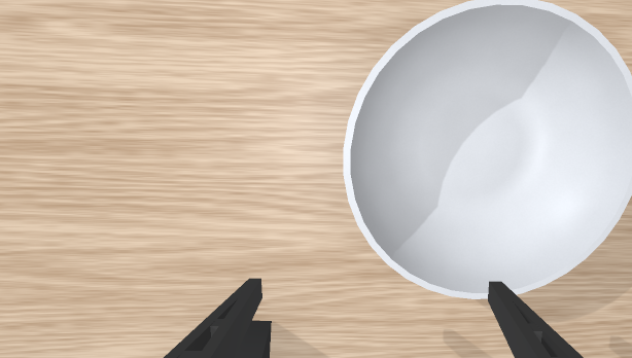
The bowl at (493, 147) or the point at (239, 272): which one is nearer the camera?
A: the bowl at (493, 147)
B: the point at (239, 272)
A
How far away from the viewer does the point at (285, 113) sit?
A: 7.1 in
B: 4.1 in
A
Estimate the distance between the camera and the point at (407, 174).
A: 10.6 in
B: 7.2 in
C: 15.6 in
D: 4.9 in
B
